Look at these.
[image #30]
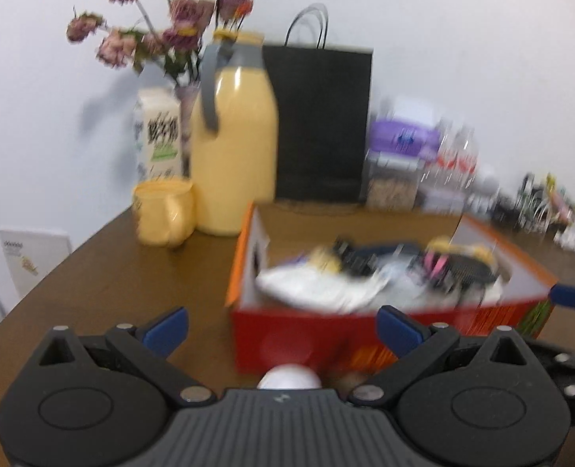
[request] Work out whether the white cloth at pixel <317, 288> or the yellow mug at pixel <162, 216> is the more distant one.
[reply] The yellow mug is the more distant one.
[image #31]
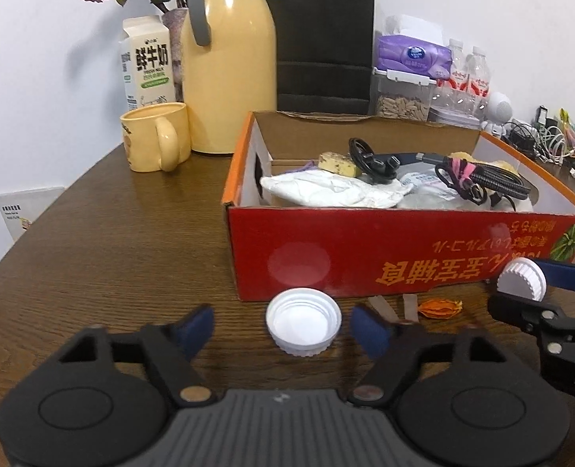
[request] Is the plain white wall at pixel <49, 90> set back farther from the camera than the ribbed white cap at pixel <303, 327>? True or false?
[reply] True
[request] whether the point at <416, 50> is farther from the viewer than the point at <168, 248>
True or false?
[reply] True
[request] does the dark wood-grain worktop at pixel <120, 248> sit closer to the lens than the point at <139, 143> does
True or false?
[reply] True
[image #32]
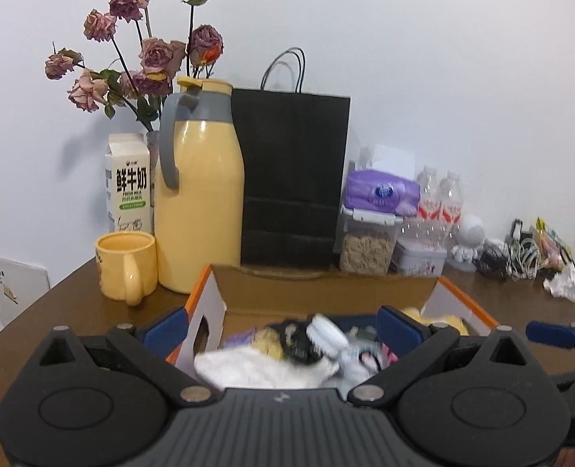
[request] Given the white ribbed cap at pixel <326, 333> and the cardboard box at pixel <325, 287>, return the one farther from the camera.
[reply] the cardboard box
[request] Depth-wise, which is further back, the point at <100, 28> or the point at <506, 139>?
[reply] My answer is the point at <506, 139>.
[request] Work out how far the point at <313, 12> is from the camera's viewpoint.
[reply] Roughly 20.5 inches.
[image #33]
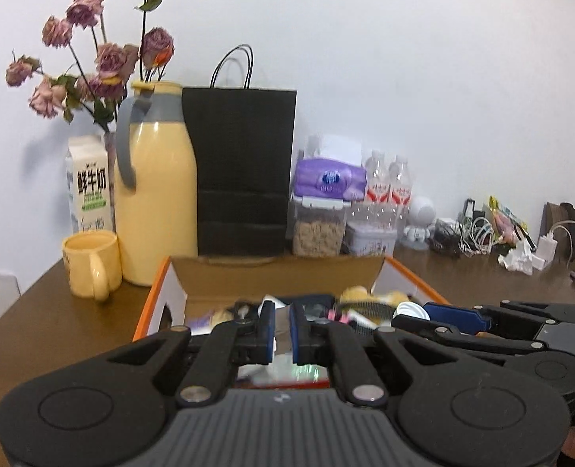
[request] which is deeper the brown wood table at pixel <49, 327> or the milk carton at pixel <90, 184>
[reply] The milk carton, I'd say.
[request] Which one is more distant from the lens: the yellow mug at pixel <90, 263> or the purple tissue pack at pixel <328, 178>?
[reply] The purple tissue pack is deeper.
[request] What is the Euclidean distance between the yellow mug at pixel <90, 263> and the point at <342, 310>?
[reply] Looks like 13.0 inches.
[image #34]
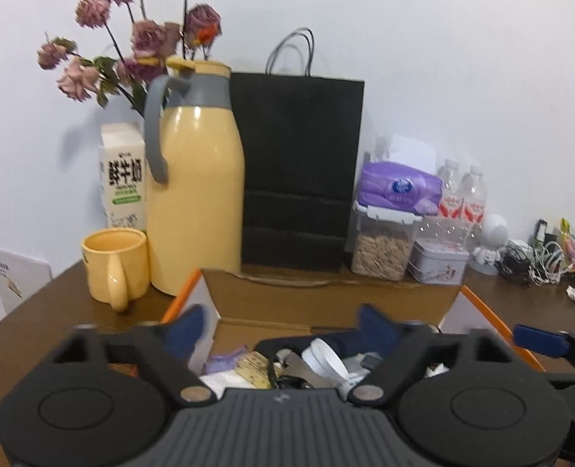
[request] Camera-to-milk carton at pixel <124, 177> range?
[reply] Somewhere near 16.5 inches.
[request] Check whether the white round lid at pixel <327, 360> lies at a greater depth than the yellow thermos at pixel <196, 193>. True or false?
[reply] False
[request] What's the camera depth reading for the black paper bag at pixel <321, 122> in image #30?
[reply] Roughly 20.6 inches from the viewpoint.
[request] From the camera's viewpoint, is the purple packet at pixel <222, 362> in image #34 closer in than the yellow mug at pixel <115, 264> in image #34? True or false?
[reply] True
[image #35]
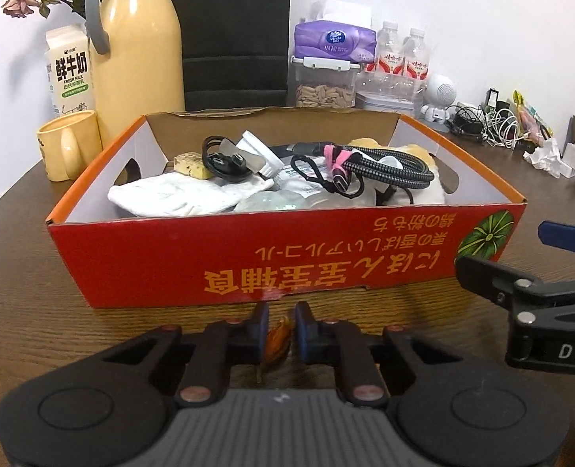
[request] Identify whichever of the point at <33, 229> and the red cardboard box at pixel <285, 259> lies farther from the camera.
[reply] The point at <33, 229> is deeper.
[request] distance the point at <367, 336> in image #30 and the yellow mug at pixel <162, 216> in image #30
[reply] Close to 12.2 inches.
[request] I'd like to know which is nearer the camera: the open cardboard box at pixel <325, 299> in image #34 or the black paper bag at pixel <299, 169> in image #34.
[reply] Closer: the open cardboard box
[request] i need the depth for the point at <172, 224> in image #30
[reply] It's 13.9 inches away.
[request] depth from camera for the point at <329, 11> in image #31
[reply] Looks like 15.6 inches.
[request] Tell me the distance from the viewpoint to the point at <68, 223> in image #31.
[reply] The point at <68, 223> in image #31 sits about 10.3 inches away.
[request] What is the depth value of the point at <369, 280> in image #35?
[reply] The point at <369, 280> in image #35 sits about 7.3 inches away.
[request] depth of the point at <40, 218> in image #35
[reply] About 9.8 inches.
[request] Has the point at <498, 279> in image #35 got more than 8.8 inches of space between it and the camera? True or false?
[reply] False
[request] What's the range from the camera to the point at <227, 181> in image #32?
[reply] Roughly 16.0 inches from the viewpoint.
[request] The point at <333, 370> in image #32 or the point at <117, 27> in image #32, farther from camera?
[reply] The point at <117, 27> in image #32 is the more distant one.
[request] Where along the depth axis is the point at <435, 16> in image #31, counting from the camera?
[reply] Roughly 18.0 inches.
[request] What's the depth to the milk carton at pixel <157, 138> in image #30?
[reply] Close to 18.3 inches.
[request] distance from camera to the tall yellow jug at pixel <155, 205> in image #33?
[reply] About 15.5 inches.
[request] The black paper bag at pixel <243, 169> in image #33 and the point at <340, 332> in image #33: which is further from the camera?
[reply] The black paper bag at pixel <243, 169> in image #33 is more distant.
